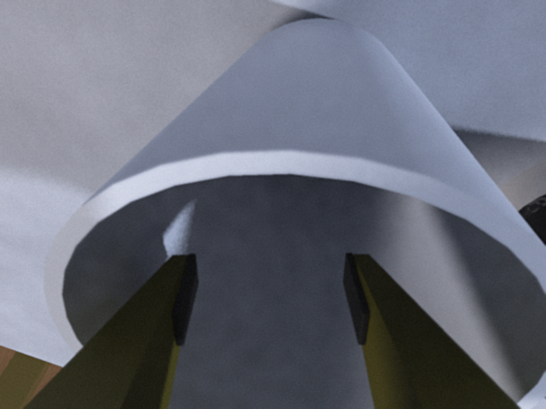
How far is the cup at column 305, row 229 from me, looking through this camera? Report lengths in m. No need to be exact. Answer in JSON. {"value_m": 0.14}
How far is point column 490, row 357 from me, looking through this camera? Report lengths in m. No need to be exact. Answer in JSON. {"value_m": 0.08}
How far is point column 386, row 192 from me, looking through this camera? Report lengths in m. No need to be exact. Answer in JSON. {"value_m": 0.13}
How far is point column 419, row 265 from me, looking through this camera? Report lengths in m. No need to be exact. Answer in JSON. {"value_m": 0.11}
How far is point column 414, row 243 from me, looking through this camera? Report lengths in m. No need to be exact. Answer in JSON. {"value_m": 0.11}
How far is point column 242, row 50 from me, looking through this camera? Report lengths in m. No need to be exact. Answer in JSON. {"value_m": 0.13}
